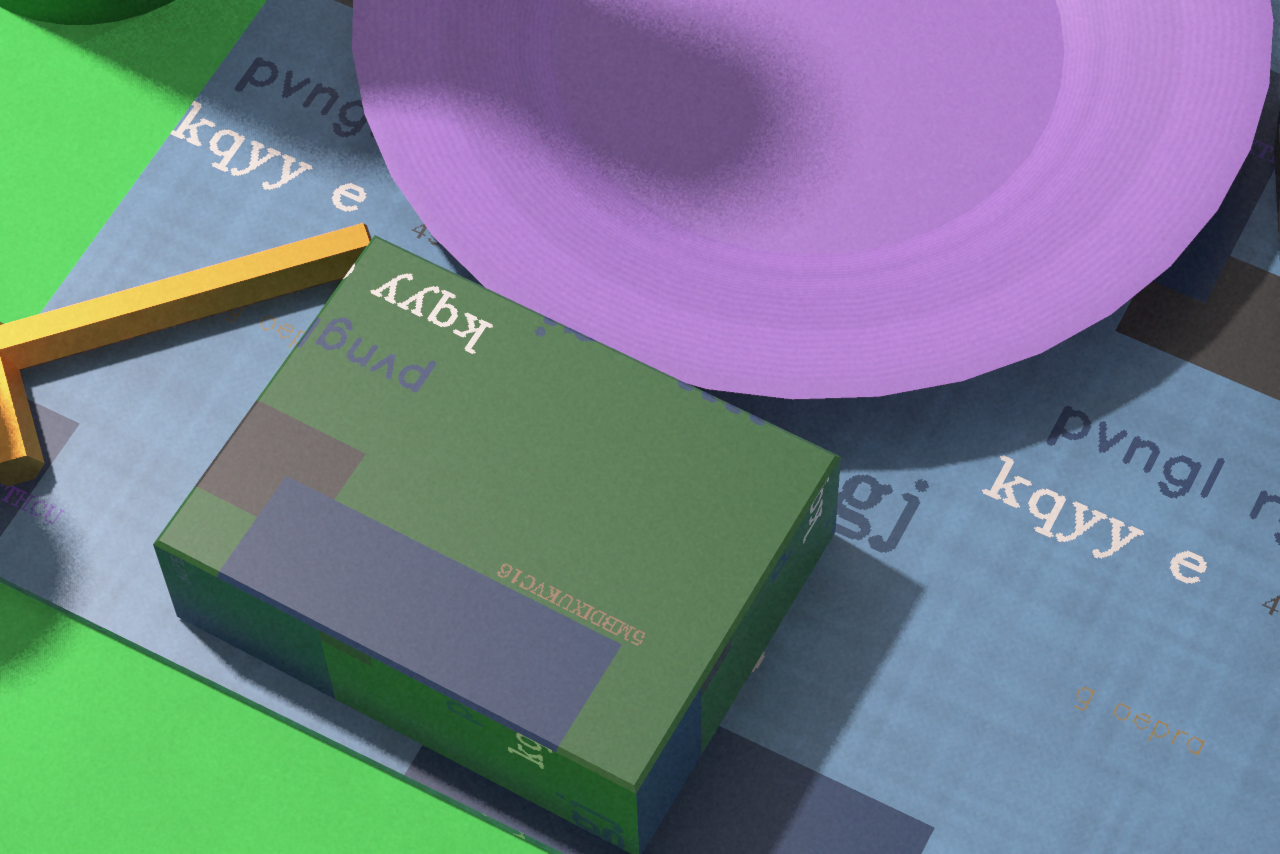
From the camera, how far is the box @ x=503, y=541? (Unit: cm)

50.5 centimeters.

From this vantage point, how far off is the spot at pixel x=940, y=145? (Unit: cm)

57.0 centimeters.

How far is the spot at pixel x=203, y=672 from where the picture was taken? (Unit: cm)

52.5 centimeters.

